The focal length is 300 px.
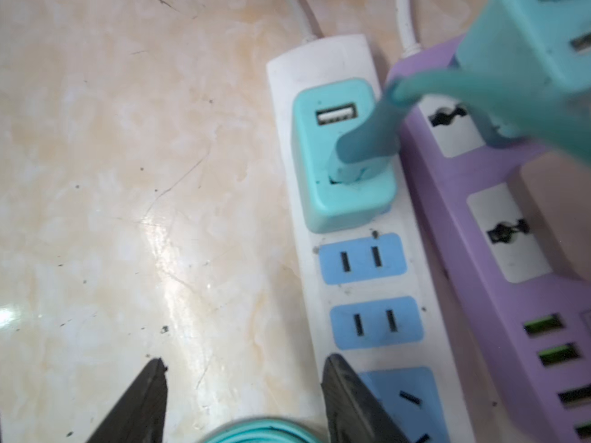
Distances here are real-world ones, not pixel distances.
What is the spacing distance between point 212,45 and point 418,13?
124mm

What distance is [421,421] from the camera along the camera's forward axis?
5.00 inches

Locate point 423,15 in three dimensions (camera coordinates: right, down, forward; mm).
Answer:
(71, -110, 180)

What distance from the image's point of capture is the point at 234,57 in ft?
0.606

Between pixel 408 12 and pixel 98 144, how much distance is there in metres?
0.199

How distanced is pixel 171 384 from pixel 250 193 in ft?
0.348

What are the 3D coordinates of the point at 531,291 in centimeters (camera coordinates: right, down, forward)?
(8.4, 2.3, 13.0)

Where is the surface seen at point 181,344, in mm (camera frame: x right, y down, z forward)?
(-64, 63, 163)

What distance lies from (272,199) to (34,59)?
21.6 cm

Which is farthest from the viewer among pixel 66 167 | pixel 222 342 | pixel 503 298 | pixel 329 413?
pixel 66 167

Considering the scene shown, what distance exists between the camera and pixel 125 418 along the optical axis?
0.218ft

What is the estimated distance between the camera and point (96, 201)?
0.178m

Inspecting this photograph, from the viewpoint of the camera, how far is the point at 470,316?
15.2cm

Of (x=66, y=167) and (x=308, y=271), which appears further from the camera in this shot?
(x=66, y=167)

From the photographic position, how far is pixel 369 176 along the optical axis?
9.1 cm

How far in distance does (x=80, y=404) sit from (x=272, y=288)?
0.127 meters

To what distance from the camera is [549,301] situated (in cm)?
12.9

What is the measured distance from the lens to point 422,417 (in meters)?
0.127

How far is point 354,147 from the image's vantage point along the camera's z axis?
0.073 metres

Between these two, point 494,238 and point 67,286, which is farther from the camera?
point 67,286

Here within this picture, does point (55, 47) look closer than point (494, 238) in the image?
No

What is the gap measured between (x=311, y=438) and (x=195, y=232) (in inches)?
4.36

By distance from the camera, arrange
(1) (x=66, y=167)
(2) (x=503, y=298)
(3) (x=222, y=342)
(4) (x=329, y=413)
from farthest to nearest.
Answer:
(1) (x=66, y=167) → (3) (x=222, y=342) → (2) (x=503, y=298) → (4) (x=329, y=413)
